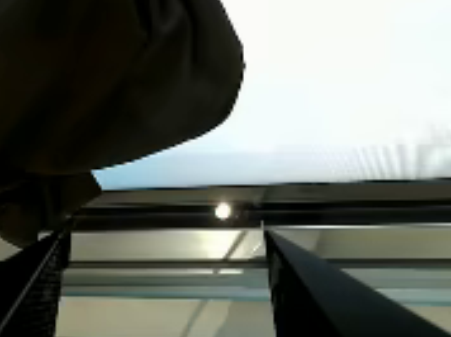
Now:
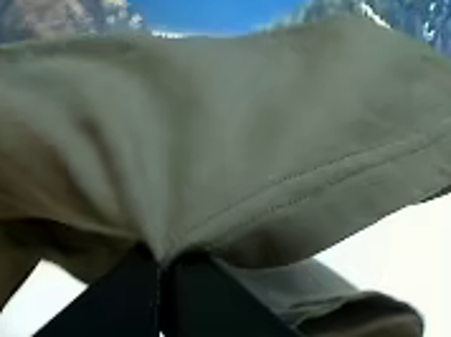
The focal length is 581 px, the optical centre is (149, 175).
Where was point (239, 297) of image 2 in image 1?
on the gripper
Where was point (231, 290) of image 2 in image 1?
on the gripper
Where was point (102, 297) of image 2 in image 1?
on the gripper
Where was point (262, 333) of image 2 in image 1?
on the gripper
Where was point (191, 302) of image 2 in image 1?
on the gripper
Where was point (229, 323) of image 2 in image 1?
on the gripper
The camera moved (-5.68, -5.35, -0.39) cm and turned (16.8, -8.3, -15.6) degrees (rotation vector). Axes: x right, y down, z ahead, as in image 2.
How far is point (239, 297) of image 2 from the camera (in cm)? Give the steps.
Same point in image 1: it moves with the camera, so can't triangulate
Depth ≈ 12.0 cm
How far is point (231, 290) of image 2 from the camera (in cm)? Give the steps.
Same point in image 1: it moves with the camera, so can't triangulate
Depth ≈ 12.4 cm
